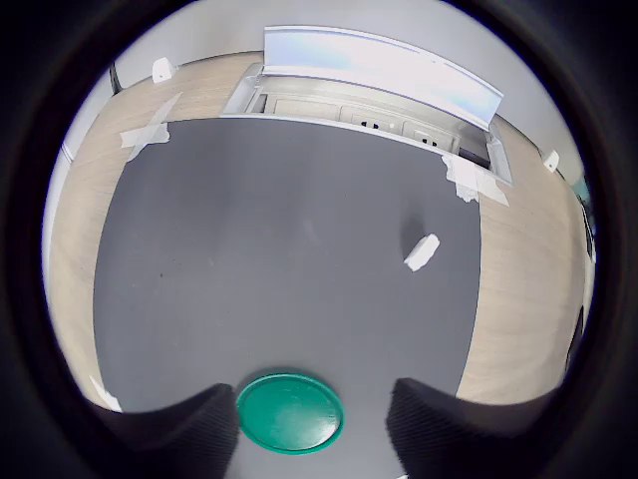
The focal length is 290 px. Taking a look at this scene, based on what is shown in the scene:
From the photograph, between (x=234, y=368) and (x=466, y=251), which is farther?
(x=466, y=251)

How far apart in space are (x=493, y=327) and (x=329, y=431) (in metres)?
0.18

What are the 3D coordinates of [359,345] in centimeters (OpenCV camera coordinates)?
(2.8, 7.3, 19.8)

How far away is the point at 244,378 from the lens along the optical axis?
0.18 metres

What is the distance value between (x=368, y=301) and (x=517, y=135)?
368mm

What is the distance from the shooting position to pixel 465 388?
0.19 m

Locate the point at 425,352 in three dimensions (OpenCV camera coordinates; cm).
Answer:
(8.3, 8.5, 19.8)

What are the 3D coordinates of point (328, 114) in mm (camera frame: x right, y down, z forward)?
(9, -182, 347)

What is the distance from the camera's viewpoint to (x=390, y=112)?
1.108ft

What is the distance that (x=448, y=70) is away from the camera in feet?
0.71

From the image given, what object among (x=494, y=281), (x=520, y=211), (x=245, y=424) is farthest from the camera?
(x=520, y=211)

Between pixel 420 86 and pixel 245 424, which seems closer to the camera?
pixel 245 424

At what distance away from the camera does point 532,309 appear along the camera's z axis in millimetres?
212

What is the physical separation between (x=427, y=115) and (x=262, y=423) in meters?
0.41

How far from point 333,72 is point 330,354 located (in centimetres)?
29.9

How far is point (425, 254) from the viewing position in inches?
7.85

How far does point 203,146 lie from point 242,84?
100 millimetres

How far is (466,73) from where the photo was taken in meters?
0.21

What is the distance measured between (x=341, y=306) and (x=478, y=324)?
0.433 feet

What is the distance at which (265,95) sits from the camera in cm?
30.3

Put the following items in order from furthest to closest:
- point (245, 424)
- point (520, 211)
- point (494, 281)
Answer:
point (520, 211) → point (494, 281) → point (245, 424)

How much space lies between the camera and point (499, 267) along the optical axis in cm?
22.1

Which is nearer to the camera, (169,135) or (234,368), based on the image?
(234,368)
